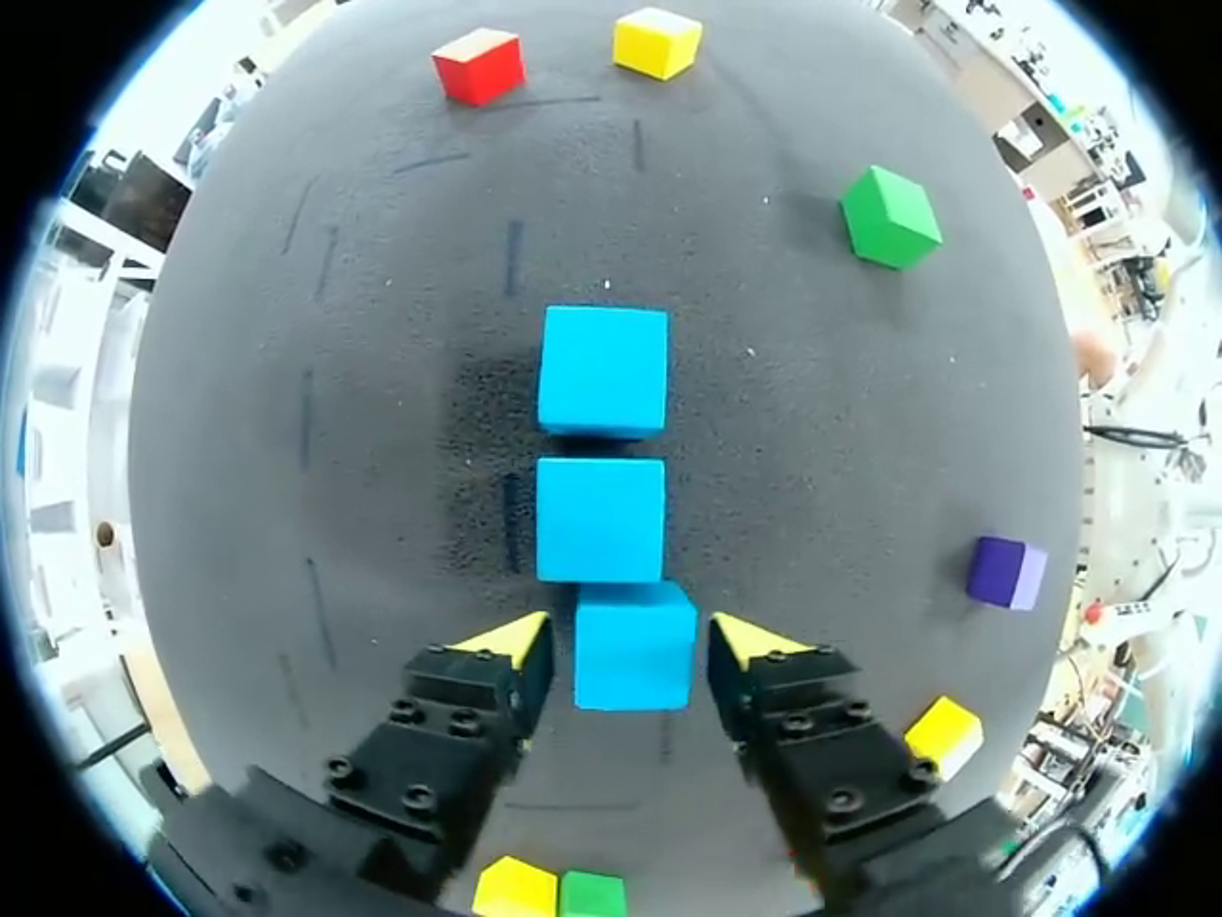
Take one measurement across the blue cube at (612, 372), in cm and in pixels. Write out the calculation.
True size ≈ 3.0 cm
Edge pixels: (542, 368), (666, 375)
Apparent size = √((666 − 542)² + (375 − 368)²) = 124 px
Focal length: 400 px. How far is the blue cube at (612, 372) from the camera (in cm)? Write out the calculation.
Distance = focal length × true size / apparent size = 400 × 3.0 / 124 = 9.7 cm
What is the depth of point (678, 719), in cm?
12.4
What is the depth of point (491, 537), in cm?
12.0
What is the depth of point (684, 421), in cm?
12.5
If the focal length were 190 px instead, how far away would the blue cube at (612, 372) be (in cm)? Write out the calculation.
Distance = focal length × true size / apparent size = 190 × 3.0 / 124 = 4.6 cm
